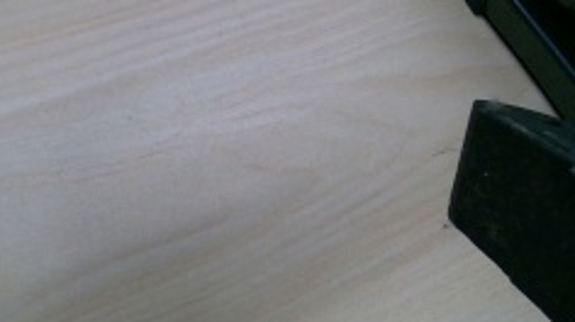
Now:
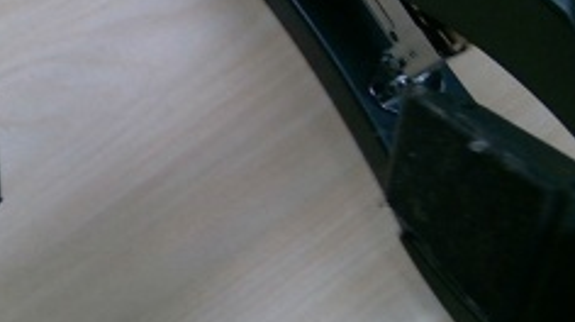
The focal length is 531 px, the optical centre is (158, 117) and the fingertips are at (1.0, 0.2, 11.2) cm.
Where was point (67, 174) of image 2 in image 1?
[314, 230]
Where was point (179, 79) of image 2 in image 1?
[436, 147]
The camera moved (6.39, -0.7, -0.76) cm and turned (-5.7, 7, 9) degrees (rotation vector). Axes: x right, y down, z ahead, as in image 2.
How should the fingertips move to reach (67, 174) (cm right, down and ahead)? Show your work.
Match in image 1: (314, 230)
Lens distortion: small
Corrected for the turn = (314, 230) rotated by (5.7, -7, -9) degrees = (255, 154)
Parallax in x = 255 - 67 = 188 px
Pixels from centre = 255 - 158 = 97 px
Depth = (focal length × move right - pixels from centre × move ahead) / parallax = (531 × 6.39 - 97 × (-0.76)) / 188 = (3393.09 - (-73.72)) / 188 = 3466.81 / 188 = 18.4 cm
Right of the camera = (x - centre x) × depth / focal length = (67 - 158) × 18.4 / 531 = -3.2 cm
Down from the camera = (y - centre y) × depth / focal length = (174 - 117) × 18.4 / 531 = 2.0 cm
From the fingertips = (right, down, depth) - fingertips = (-3.2, 2.0, 18.4) - (1.0, 0.2, 11.2) = (-4.2, 1.8, 7.2) cm
Would closing now pinch that exact spot? no
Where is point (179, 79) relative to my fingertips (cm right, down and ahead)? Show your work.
Match in image 1: (436, 147)
Lens distortion: small
Corrected for the turn = (436, 147) rotated by (5.7, -7, -9) degrees = (356, 57)
Parallax in x = 356 - 179 = 177 px
Pixels from centre = 356 - 158 = 198 px
Depth = (focal length × move right - pixels from centre × move ahead) / parallax = (531 × 6.39 - 198 × (-0.76)) / 177 = (3393.09 - (-150.48)) / 177 = 3543.57 / 177 = 20.0 cm
Right of the camera = (x - centre x) × depth / focal length = (179 - 158) × 20.0 / 531 = 0.8 cm
Down from the camera = (y - centre y) × depth / focal length = (79 - 117) × 20.0 / 531 = -1.4 cm
From the fingertips = (right, down, depth) - fingertips = (0.8, -1.4, 20.0) - (1.0, 0.2, 11.2) = (-0.2, -1.6, 8.8) cm
Would closing now pinch that exact spot? no
